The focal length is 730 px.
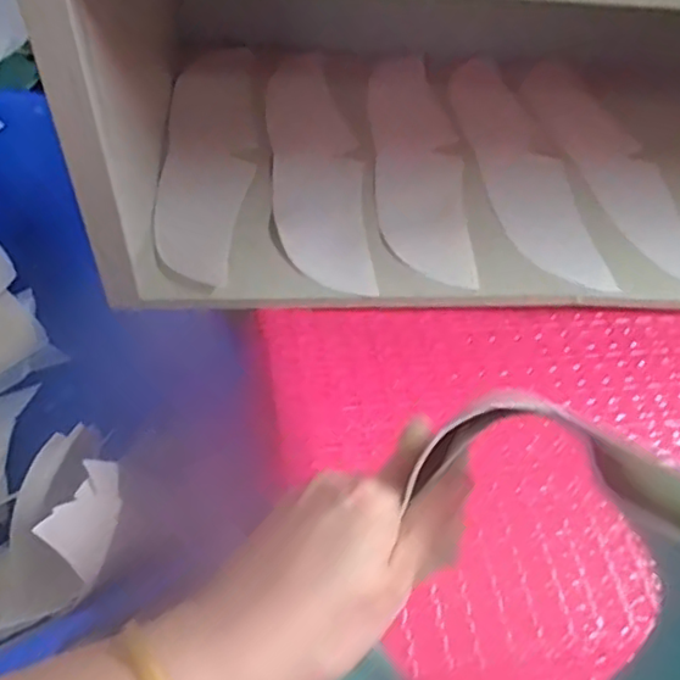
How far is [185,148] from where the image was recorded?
542mm

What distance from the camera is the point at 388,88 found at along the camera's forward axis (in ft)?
2.000

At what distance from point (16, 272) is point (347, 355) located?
51.3 centimetres

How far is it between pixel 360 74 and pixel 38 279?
424 millimetres

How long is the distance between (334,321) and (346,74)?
0.847 ft

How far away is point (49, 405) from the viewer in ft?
2.447

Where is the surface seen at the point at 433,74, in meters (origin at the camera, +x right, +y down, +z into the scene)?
(0.080, -0.228, 0.625)

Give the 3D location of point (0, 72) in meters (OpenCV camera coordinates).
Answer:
(-0.381, -0.300, 0.815)

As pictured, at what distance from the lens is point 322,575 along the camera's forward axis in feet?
0.807

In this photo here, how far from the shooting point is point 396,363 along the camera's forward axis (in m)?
0.451

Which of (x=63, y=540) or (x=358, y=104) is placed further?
(x=358, y=104)

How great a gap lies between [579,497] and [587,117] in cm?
34.5

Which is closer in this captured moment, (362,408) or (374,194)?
(362,408)

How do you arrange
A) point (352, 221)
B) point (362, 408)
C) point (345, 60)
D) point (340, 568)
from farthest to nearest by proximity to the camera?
point (345, 60), point (352, 221), point (362, 408), point (340, 568)

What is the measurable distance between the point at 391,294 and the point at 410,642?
21.7cm

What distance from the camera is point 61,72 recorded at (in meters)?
0.335

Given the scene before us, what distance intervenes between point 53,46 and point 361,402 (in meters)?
0.243

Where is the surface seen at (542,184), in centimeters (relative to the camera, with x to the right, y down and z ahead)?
(15.2, -11.7, 54.5)

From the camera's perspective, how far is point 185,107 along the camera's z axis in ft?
1.887

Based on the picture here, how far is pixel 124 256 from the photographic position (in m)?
0.431

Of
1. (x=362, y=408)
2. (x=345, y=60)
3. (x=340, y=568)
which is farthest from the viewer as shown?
(x=345, y=60)

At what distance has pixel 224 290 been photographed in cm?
46.1

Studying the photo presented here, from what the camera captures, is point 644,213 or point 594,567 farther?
point 644,213
